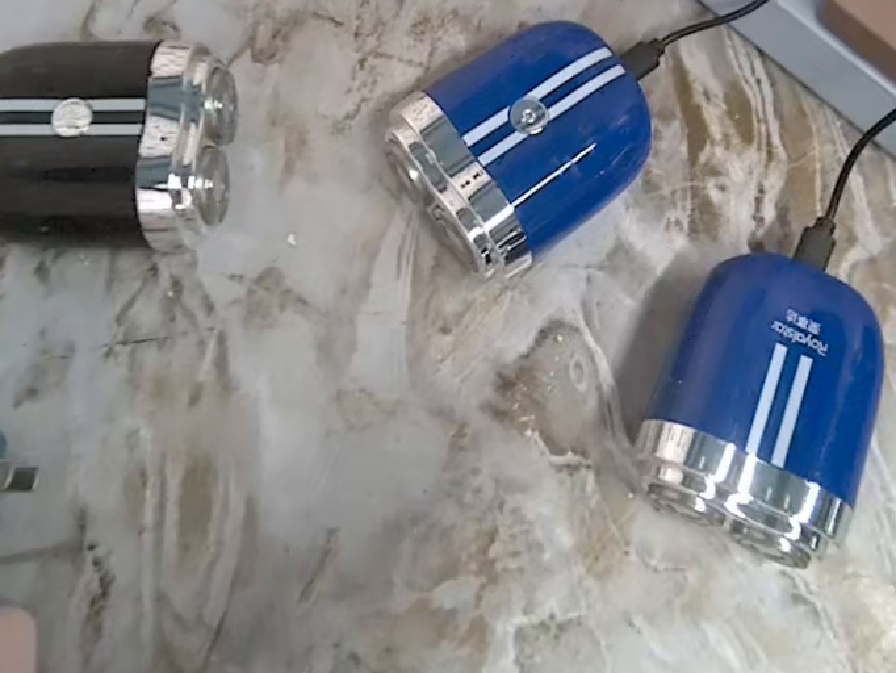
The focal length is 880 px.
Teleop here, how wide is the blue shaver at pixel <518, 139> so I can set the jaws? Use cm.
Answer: about 6.8 cm
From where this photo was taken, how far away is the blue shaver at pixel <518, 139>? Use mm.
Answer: about 235 mm
